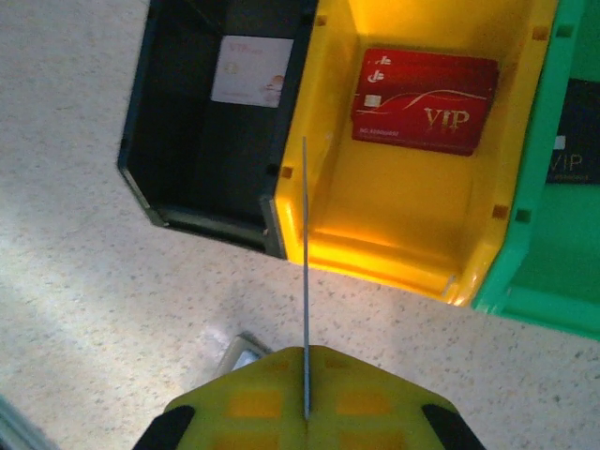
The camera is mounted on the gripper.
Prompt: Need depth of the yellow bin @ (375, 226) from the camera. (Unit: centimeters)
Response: The camera is 26.5 cm from the yellow bin @ (375, 226).

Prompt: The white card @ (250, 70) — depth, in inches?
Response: Around 11.7 in.

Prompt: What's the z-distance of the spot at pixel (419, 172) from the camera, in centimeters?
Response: The depth is 25.9 cm.

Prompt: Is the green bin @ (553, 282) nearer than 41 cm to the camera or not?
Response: Yes

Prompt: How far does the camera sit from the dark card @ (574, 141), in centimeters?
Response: Its depth is about 22.7 cm.

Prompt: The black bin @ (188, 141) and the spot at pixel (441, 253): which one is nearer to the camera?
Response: The spot at pixel (441, 253) is nearer the lens.

